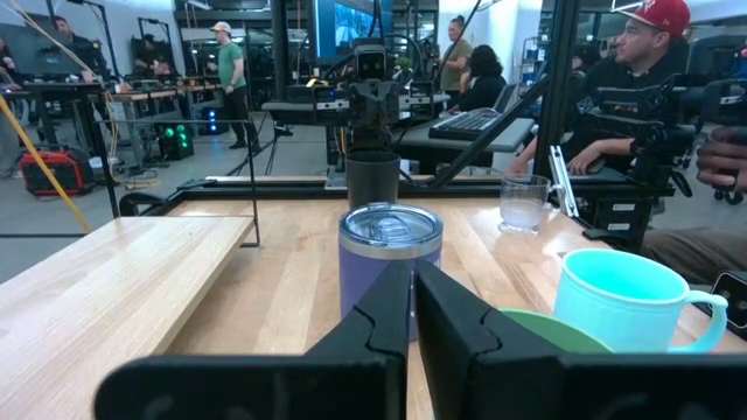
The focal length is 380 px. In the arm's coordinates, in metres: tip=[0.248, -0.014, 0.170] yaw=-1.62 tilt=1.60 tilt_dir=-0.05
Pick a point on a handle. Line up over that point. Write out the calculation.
Handle: pixel (698, 296)
Going straight down, the gripper lands: below the image
Error right in the image ≈ 0.237 m
Error up in the image ≈ 0.155 m
Image right, in the arm's axes = (cos(yaw), sin(yaw)) = (cos(-1.62), sin(-1.62)) = (-0.049, -0.999)
Image up, in the arm's axes = (-sin(yaw), cos(yaw)) = (0.999, -0.049)
Move = error right × image right + error up × image up = 0.237 × (-0.049, -0.999) + 0.155 × (0.999, -0.049) = (0.143, -0.244) m
Goal = tip + move = (0.248, -0.014) + (0.143, -0.244) = (0.391, -0.258) m
Length of the move = √(0.143² + (-0.244)²) = 0.283 m
Lined up already (within 0.02 m)? 0.283 ≥ 0.02, so no
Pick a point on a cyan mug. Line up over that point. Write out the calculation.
Cyan mug: pixel (608, 310)
Going straight down, the gripper lands: below the image
Error right in the image ≈ 0.159 m
Error up in the image ≈ 0.139 m
Image right, in the arm's axes = (cos(yaw), sin(yaw)) = (cos(-1.62), sin(-1.62)) = (-0.049, -0.999)
Image up, in the arm's axes = (-sin(yaw), cos(yaw)) = (0.999, -0.049)
Move = error right × image right + error up × image up = 0.159 × (-0.049, -0.999) + 0.139 × (0.999, -0.049) = (0.131, -0.166) m
Goal = tip + move = (0.248, -0.014) + (0.131, -0.166) = (0.379, -0.180) m
Length of the move = √(0.131² + (-0.166)²) = 0.211 m
Lined up already (within 0.02 m)? 0.211 ≥ 0.02, so no
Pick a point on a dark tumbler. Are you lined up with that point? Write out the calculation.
Dark tumbler: pixel (371, 165)
Going straight down, the gripper lands: below the image
Error right in the image ≈ -0.016 m
Error up in the image ≈ 0.380 m
Image right, in the arm's axes = (cos(yaw), sin(yaw)) = (cos(-1.62), sin(-1.62)) = (-0.049, -0.999)
Image up, in the arm's axes = (-sin(yaw), cos(yaw)) = (0.999, -0.049)
Move = error right × image right + error up × image up = -0.016 × (-0.049, -0.999) + 0.380 × (0.999, -0.049) = (0.380, -0.003) m
Goal = tip + move = (0.248, -0.014) + (0.380, -0.003) = (0.628, -0.017) m
Length of the move = √(0.380² + (-0.003)²) = 0.380 m
Lined up (within 0.02 m)? 0.380 ≥ 0.02, so no
